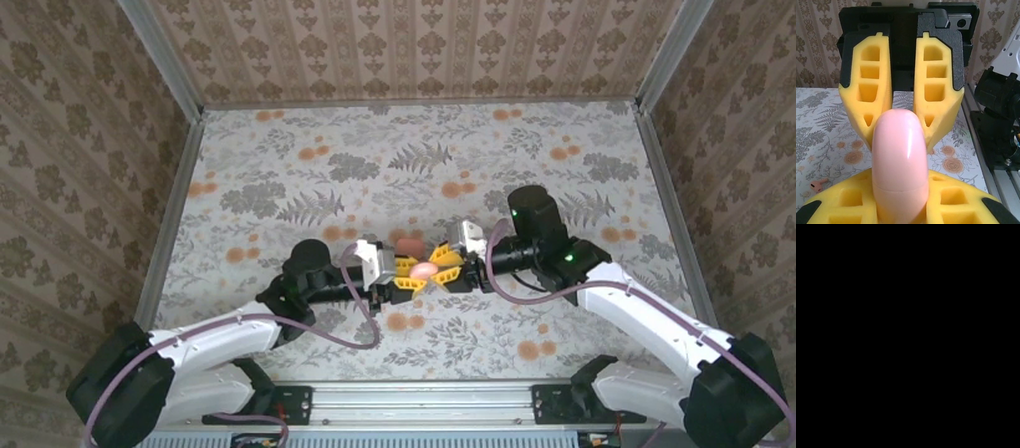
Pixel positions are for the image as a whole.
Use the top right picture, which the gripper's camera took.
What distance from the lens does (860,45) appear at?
102 millimetres

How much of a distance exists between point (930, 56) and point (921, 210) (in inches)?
3.16

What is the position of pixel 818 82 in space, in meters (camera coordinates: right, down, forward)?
(-0.385, -0.127, 0.756)

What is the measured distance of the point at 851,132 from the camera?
0.451m

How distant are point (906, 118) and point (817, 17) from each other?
2.362 ft

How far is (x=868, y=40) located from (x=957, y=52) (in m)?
0.051

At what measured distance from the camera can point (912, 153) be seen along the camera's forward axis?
60mm

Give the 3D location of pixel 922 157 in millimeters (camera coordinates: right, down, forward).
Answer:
(5, 16, 62)

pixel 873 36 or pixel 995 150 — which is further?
pixel 995 150

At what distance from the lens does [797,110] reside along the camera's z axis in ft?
1.787

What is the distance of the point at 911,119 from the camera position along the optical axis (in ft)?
0.225

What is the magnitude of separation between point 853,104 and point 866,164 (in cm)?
29.7

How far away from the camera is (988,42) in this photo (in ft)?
2.026

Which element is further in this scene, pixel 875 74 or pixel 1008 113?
pixel 1008 113

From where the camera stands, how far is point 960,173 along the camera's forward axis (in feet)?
1.121

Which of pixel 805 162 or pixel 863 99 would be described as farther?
pixel 805 162

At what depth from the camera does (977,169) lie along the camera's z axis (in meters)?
0.350
